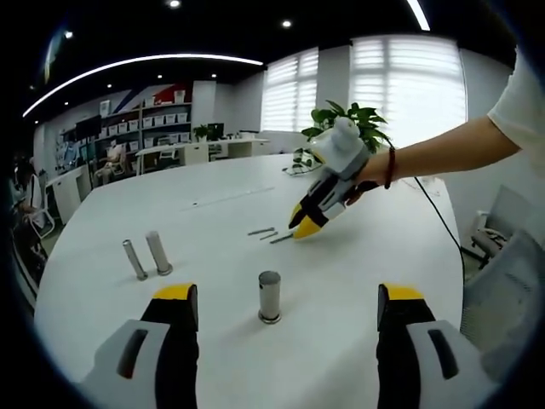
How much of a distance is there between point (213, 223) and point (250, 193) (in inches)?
7.42

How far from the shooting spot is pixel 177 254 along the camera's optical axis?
0.821ft

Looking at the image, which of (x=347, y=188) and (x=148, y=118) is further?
(x=148, y=118)

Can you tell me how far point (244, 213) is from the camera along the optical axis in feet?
1.315

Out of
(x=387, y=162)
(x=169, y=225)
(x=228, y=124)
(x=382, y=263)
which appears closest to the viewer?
(x=387, y=162)

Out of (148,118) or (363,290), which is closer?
(363,290)

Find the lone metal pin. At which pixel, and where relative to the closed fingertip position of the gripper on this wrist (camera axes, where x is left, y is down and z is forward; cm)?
(269,296), offset (1.8, 2.2, 3.3)

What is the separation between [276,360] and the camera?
4.90 inches

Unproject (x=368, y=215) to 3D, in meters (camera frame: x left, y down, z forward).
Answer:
(-0.215, 0.019, 0.431)

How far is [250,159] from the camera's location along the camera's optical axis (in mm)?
1071

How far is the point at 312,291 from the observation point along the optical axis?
211mm

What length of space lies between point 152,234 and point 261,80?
4722 millimetres

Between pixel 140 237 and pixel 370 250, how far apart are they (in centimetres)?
44.3

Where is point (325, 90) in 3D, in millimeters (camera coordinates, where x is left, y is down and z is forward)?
(-672, -1936, 2475)

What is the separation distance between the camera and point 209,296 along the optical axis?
0.190 m

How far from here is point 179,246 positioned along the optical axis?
269 mm

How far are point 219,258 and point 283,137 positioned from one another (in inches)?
139.00

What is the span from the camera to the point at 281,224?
36.7 cm
